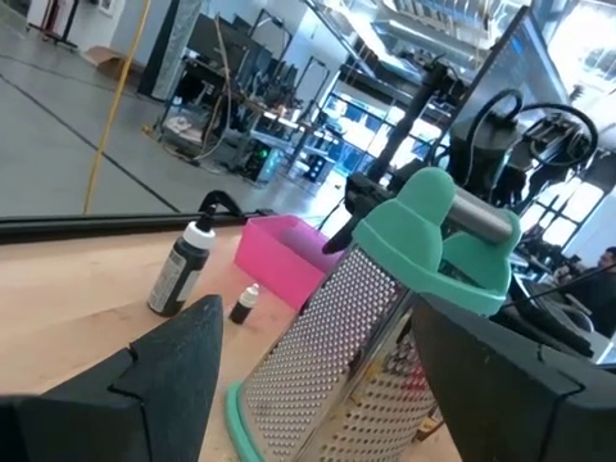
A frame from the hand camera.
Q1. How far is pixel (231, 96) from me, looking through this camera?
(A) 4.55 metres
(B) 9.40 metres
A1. A

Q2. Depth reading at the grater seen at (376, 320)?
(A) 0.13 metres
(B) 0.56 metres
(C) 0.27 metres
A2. C

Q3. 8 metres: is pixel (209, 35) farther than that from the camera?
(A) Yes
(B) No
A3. B

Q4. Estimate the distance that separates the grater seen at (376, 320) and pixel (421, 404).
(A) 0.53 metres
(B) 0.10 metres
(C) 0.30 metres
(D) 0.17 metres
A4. B

